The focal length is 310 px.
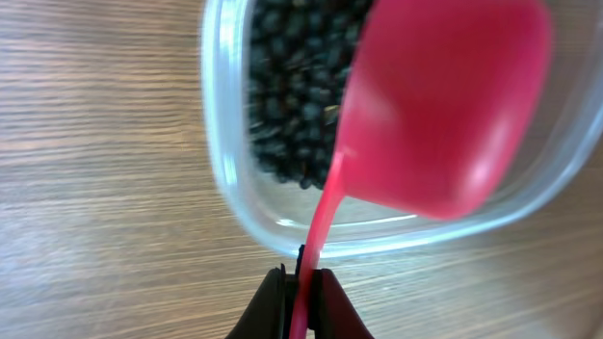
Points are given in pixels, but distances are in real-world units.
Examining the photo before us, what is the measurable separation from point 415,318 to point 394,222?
0.422 ft

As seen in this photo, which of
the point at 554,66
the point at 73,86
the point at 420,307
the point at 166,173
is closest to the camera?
the point at 73,86

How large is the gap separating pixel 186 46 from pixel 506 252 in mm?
324

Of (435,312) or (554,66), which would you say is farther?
(435,312)

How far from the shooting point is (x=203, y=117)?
0.155 meters

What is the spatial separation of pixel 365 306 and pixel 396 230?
3.07 inches

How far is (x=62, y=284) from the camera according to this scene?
0.169 meters

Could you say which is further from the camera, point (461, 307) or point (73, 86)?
point (461, 307)

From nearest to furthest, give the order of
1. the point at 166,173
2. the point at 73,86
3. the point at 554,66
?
1. the point at 73,86
2. the point at 166,173
3. the point at 554,66

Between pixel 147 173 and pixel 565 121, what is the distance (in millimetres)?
301

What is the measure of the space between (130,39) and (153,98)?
0.085 feet

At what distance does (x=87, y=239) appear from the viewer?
0.163 m

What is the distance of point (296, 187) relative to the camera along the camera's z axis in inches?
7.24

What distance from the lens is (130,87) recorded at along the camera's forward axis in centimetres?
13.9

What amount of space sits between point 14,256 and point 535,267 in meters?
0.433

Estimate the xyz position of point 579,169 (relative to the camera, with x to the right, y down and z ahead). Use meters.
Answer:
(0.249, 0.000, 0.277)

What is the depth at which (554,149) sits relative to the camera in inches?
9.98

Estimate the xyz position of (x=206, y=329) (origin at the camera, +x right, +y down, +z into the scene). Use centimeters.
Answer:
(-6.7, 11.3, 21.8)

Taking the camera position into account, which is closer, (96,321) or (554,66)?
(96,321)

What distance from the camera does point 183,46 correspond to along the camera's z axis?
0.139m

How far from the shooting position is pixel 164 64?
0.458 ft

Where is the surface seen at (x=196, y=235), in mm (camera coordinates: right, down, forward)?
(-62, 39, 183)

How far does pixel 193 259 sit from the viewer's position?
0.189 metres
